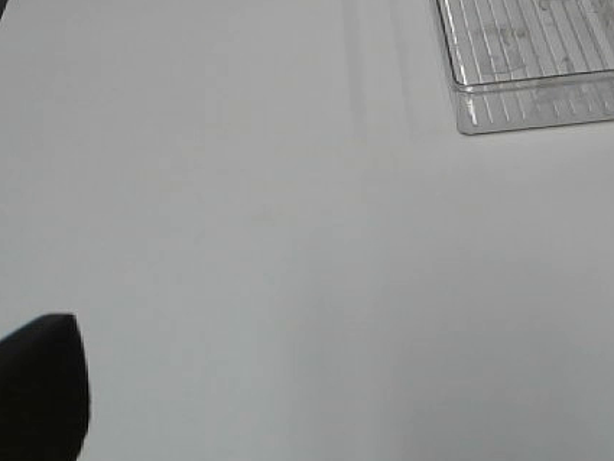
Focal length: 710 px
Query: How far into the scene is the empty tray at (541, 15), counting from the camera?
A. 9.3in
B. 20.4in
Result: B
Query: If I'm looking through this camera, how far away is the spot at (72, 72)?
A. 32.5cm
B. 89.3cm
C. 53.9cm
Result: C
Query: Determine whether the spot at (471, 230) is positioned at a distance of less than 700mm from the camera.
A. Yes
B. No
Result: A
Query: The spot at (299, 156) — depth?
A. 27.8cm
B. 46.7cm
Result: B
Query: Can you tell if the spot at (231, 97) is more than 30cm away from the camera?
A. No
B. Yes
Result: B
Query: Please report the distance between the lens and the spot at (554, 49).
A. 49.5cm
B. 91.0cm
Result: A
